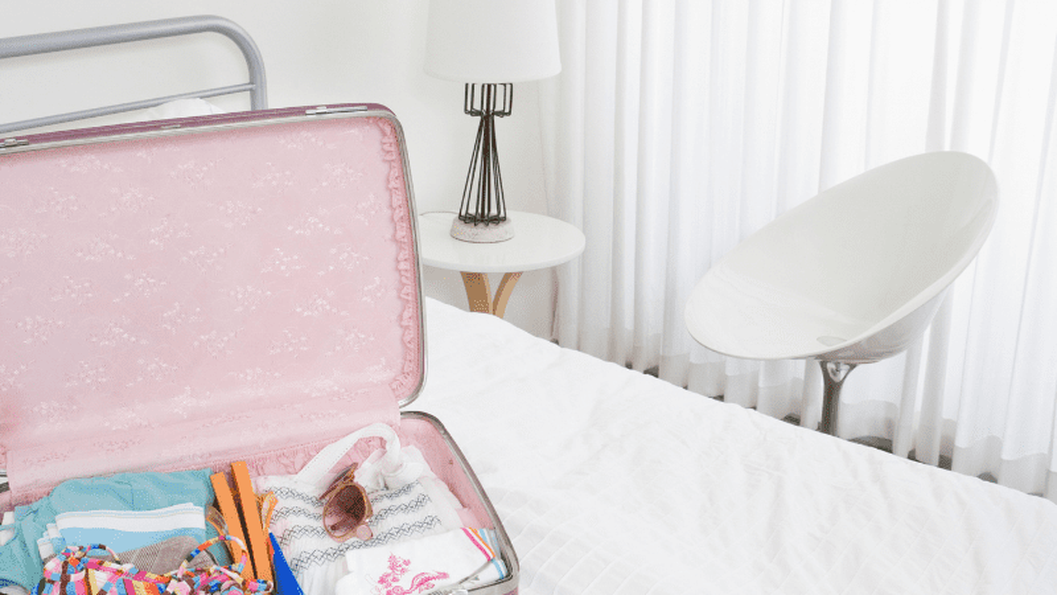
Operator: how long the wire lamp base @ (484,169) is?
Robot: It measures roughly 0.41 m.
Operator: Can u tell how long the white tabletop is
Robot: I'd put the white tabletop at 0.41 m.
Operator: Based on this photo, what's the distance between the white egg chair @ (850,269) and the wire lamp base @ (484,169)?
Robot: Looks like 0.97 m.
Operator: How far is the wire lamp base @ (484,169) from me, looking through this camera?
Robot: It's roughly 3.41 m from the lens.
